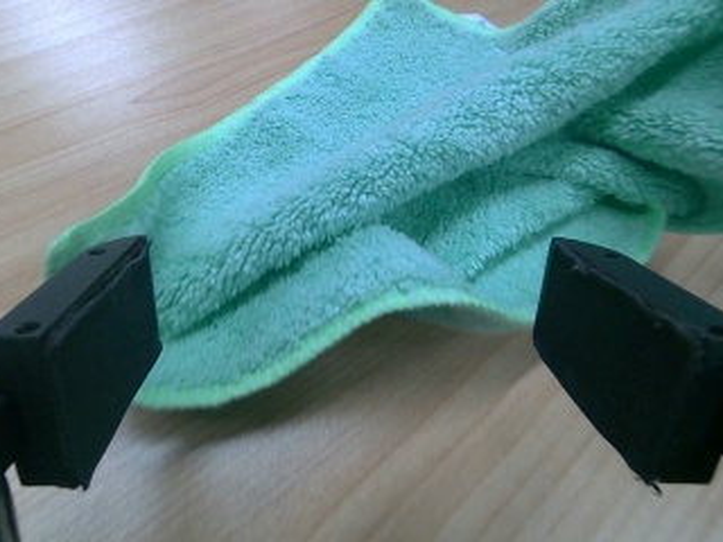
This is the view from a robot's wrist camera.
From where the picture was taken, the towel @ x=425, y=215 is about 0.17m away.
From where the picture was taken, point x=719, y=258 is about 0.21m away.
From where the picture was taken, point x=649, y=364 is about 0.08m away.
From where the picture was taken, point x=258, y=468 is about 0.13m away.
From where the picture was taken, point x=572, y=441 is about 0.15m away.
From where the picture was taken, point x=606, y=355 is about 0.08m away.
